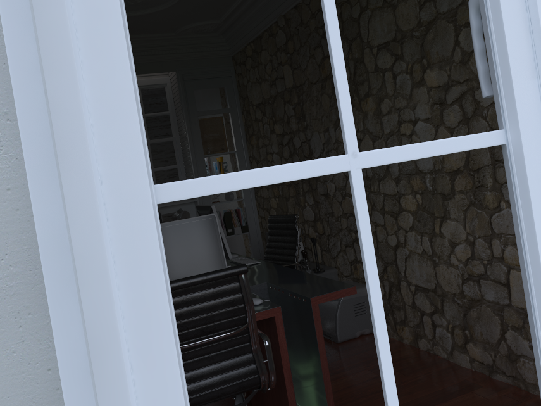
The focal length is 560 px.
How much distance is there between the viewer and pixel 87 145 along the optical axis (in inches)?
23.2

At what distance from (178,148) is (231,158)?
0.82m

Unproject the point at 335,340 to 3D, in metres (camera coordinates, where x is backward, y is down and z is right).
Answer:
(-4.38, 1.06, 0.51)

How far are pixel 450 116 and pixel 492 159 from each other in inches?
15.3

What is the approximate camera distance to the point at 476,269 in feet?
10.7

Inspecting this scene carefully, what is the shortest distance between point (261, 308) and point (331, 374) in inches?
48.2

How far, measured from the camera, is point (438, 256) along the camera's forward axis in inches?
140

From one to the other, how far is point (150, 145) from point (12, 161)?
5985mm

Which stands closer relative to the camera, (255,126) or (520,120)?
(520,120)

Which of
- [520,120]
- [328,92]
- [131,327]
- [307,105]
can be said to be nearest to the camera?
[131,327]

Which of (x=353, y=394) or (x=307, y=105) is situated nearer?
(x=353, y=394)

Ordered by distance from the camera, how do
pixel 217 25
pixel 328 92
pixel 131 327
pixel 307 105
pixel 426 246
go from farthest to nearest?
1. pixel 217 25
2. pixel 307 105
3. pixel 328 92
4. pixel 426 246
5. pixel 131 327

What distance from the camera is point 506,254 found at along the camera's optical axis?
2997mm

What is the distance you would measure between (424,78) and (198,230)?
163 cm

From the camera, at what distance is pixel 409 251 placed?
3848 mm

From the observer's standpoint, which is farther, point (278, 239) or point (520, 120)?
point (278, 239)

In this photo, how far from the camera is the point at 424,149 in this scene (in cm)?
79

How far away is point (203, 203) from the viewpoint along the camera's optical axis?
6.39 m

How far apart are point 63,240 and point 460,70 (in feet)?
9.48

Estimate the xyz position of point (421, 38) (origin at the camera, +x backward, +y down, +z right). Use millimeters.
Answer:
(-3327, -996, 919)

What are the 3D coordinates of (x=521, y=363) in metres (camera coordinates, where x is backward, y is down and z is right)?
(-3.04, 0.87, 1.36)

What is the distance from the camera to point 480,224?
3141 millimetres

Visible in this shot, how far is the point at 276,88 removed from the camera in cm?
549
